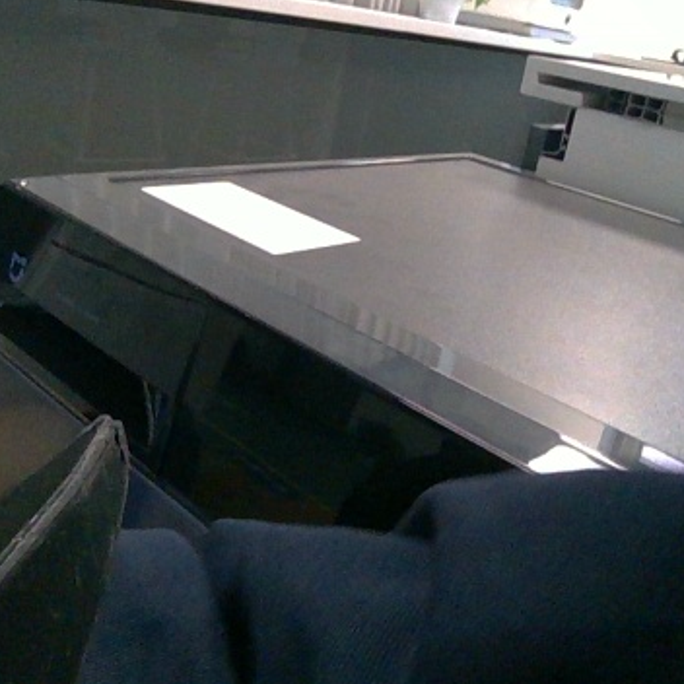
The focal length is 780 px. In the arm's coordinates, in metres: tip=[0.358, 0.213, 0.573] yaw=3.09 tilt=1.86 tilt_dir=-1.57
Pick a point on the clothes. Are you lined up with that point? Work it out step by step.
Clothes: pixel (517, 595)
Going straight down, the gripper lands at: (369, 669)
Gap right in the image ≈ 0.018 m
Gap up in the image ≈ -0.001 m
Image right, in the arm's axes = (cos(yaw), sin(yaw)) = (cos(3.09), sin(3.09)) = (-0.999, 0.052)
Image up, in the arm's axes = (-sin(yaw), cos(yaw)) = (-0.052, -0.999)
Move = gap right × image right + gap up × image up = 0.018 × (-0.999, 0.052) + (-0.001) × (-0.052, -0.999) = (-0.018, 0.002) m
Goal = tip + move = (0.358, 0.213) + (-0.018, 0.002) = (0.340, 0.215) m
Length of the move = √((-0.018)² + 0.002²) = 0.018 m
Lined up (within 0.02 m)? 0.018 < 0.02, so yes
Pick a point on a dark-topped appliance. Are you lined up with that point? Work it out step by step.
Dark-topped appliance: pixel (556, 267)
Going straight down, the gripper lands at: (369, 669)
Gap right in the image ≈ 0.135 m
Gap up in the image ≈ 0.409 m
Image right, in the arm's axes = (cos(yaw), sin(yaw)) = (cos(3.09), sin(3.09)) = (-0.999, 0.052)
Image up, in the arm's axes = (-sin(yaw), cos(yaw)) = (-0.052, -0.999)
Move = gap right × image right + gap up × image up = 0.135 × (-0.999, 0.052) + 0.409 × (-0.052, -0.999) = (-0.156, -0.402) m
Goal = tip + move = (0.358, 0.213) + (-0.156, -0.402) = (0.202, -0.189) m
Length of the move = √((-0.156)² + (-0.402)²) = 0.431 m
Lined up (within 0.02 m)? 0.431 ≥ 0.02, so no
